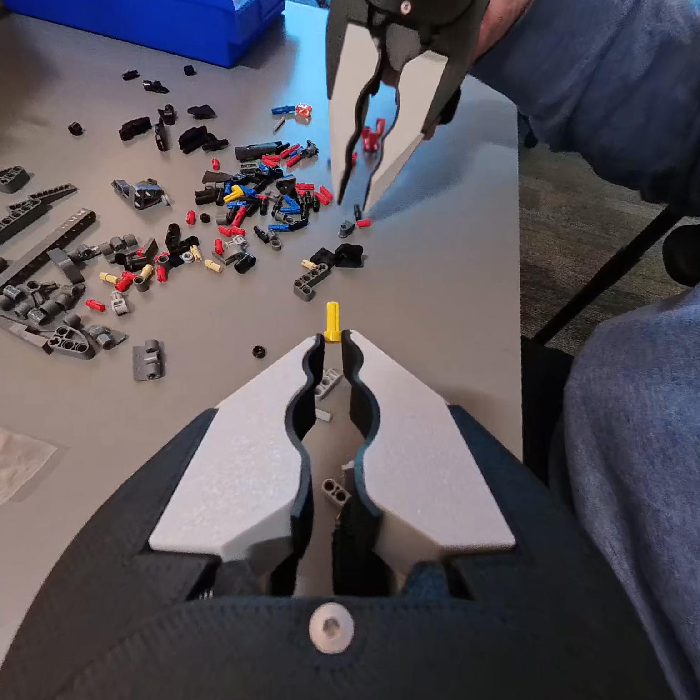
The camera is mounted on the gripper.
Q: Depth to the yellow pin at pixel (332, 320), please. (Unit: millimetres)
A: approx. 150 mm
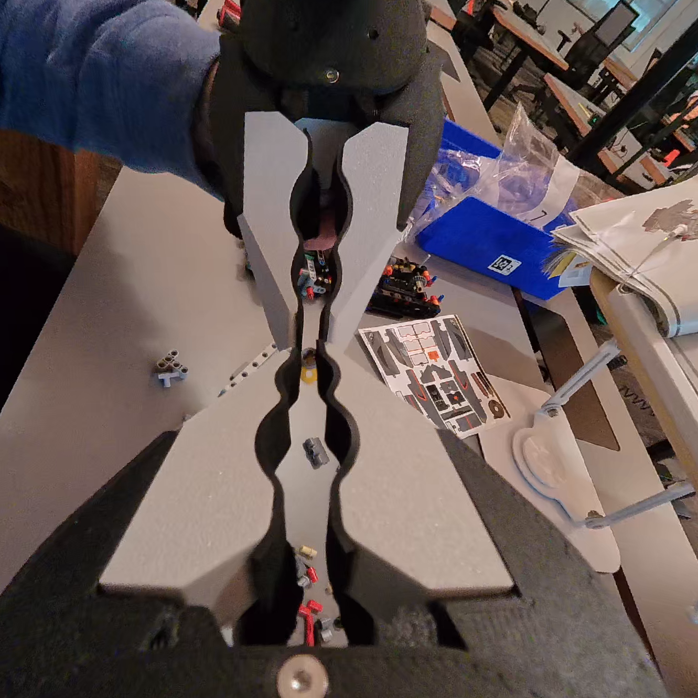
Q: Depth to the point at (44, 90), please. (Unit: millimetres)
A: approx. 271 mm
